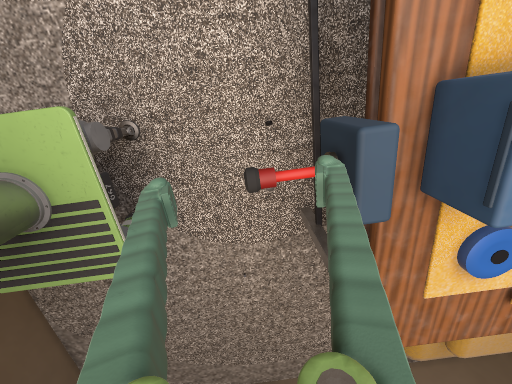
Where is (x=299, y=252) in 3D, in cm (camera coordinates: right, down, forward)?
(27.6, 38.3, 144.6)

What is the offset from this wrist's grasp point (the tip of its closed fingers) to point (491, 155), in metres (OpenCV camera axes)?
(0.328, -0.042, 0.073)

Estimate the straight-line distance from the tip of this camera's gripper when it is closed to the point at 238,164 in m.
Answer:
0.997

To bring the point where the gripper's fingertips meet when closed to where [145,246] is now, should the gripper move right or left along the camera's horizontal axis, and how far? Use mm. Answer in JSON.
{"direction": "left", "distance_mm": 48}

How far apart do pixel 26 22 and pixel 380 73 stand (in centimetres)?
139.0

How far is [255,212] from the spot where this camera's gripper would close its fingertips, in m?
1.101

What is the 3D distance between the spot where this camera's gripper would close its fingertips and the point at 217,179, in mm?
1030

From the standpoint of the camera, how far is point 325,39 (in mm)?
1024

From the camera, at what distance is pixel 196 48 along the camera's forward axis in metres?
1.014

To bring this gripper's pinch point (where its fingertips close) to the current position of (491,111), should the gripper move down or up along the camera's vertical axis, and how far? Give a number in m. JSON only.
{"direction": "up", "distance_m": 0.098}

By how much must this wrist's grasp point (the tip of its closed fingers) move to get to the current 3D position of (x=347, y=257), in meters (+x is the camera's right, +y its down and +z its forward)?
(0.049, 0.034, -0.140)

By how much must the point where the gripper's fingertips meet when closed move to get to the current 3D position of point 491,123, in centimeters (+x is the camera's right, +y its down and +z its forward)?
(32.2, -8.3, 6.7)

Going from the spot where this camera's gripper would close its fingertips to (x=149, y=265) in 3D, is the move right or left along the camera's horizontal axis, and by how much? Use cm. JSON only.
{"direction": "left", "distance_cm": 3.9}

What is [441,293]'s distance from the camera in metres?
0.551

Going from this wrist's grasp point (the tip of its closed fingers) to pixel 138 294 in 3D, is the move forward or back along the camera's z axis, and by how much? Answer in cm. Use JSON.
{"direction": "back", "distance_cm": 14.4}

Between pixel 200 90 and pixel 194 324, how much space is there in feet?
5.061

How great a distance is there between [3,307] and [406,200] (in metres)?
2.056

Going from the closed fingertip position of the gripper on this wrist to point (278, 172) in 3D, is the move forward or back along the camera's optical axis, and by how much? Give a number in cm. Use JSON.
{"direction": "forward", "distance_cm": 10.0}

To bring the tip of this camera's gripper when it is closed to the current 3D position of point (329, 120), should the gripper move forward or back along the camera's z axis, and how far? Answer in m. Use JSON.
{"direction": "forward", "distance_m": 0.128}

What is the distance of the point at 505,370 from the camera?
178.2 cm
